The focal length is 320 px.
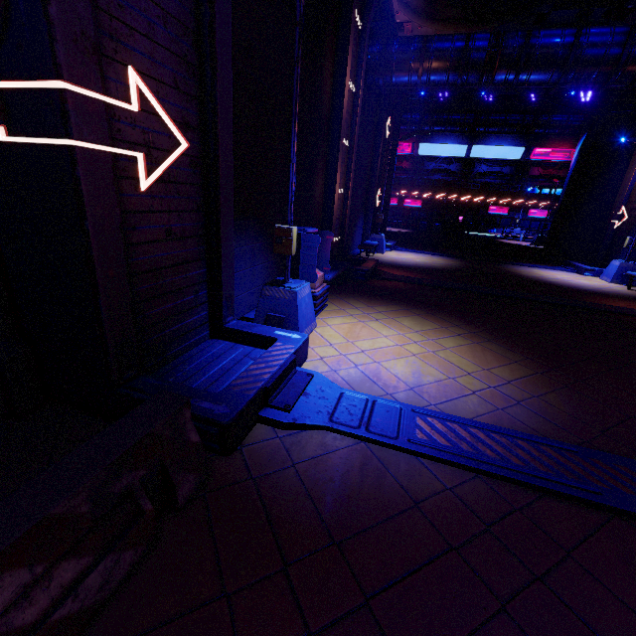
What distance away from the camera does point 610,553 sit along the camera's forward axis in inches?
107

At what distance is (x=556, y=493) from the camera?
322cm

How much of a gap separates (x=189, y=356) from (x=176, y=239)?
174 centimetres

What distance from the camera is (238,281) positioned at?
21.3 ft

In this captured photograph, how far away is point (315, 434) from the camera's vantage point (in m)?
3.79

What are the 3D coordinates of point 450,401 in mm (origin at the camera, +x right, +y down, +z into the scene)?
(1947, 1233, 4668)

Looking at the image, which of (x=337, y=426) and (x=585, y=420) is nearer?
(x=337, y=426)

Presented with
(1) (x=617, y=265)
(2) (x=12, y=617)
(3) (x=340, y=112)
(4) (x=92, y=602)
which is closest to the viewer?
(2) (x=12, y=617)

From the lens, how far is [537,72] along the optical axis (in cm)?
1165

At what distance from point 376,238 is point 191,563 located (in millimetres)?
17112

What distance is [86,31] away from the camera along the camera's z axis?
2.66 m

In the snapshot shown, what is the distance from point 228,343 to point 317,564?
365cm

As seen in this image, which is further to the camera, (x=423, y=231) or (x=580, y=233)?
(x=423, y=231)

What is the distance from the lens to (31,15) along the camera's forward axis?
8.07ft

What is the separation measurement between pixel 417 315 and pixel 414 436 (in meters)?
4.91

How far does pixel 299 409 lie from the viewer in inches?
158

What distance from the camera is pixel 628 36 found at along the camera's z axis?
10422 mm

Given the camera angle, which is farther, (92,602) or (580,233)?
(580,233)

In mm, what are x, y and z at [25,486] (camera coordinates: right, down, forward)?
(-1758, 1012, 1910)

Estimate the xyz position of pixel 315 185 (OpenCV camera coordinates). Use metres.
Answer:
(-0.08, -4.10, 9.82)

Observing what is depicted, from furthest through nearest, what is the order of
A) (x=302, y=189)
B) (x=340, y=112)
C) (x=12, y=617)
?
(x=340, y=112)
(x=302, y=189)
(x=12, y=617)

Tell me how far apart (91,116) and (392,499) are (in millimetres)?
4456

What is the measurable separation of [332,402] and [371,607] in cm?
225
